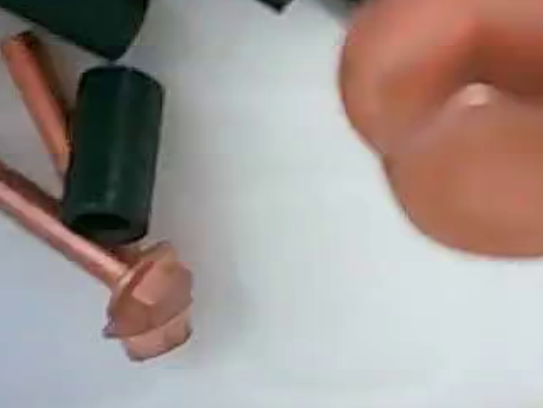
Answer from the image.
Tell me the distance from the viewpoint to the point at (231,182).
Roughly 26.7 cm
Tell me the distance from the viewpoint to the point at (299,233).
Roughly 26.7 cm
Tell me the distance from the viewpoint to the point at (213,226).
Roughly 26.9 cm
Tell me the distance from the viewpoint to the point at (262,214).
Roughly 26.7 cm
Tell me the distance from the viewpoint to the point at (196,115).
Roughly 26.7 cm
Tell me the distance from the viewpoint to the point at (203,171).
Roughly 26.8 cm
